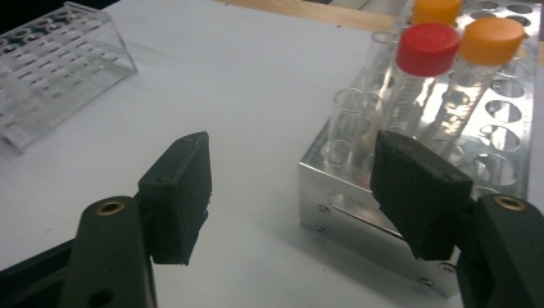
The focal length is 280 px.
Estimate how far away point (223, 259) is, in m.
0.191
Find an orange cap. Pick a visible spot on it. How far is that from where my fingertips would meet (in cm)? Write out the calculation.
Where the fingertips would meet: pixel (293, 170), depth ≈ 11.2 cm
Orange cap: pixel (493, 35), depth ≈ 11.0 cm
Ahead = object depth − fingertip depth = 11.0 − 11.2 = -0.2 cm
Right of the fingertips ≈ 7.9 cm
Down from the fingertips ≈ -5.4 cm
Straight-line distance = √(ahead² + right² + down²) = √((-0.2)² + 7.9² + (-5.4)²) = 9.6 cm
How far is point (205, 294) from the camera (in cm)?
17.7
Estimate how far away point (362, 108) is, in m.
0.170
